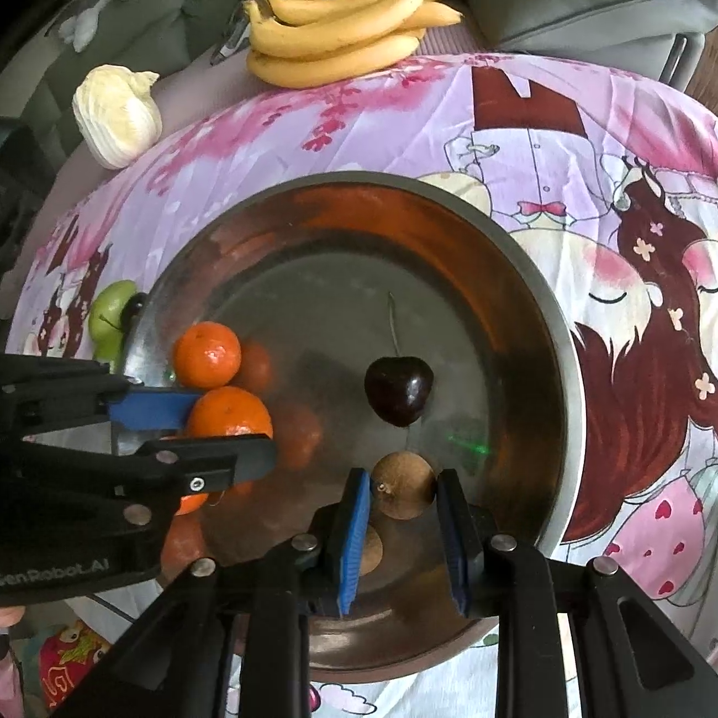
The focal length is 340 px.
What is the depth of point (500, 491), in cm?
12.5
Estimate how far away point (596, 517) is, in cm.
11.8
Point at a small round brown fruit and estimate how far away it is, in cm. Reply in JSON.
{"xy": [403, 479], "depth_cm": 11.7}
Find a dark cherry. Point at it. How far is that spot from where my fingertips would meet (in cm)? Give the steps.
Where the fingertips would meet: pixel (401, 480), depth ≈ 12.9 cm
Dark cherry: pixel (397, 382), depth ≈ 12.8 cm
Forward = object depth − fingertip depth = 12.8 − 12.9 = -0.1 cm
Right of the fingertips ≈ -0.1 cm
Down from the fingertips ≈ -3.8 cm
Distance = √(forward² + right² + down²) = √((-0.1)² + (-0.1)² + (-3.8)²) = 3.8 cm
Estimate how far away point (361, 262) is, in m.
0.162
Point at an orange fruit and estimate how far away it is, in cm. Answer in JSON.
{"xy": [206, 355], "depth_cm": 14.1}
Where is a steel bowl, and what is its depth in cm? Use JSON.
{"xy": [302, 268], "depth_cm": 16.9}
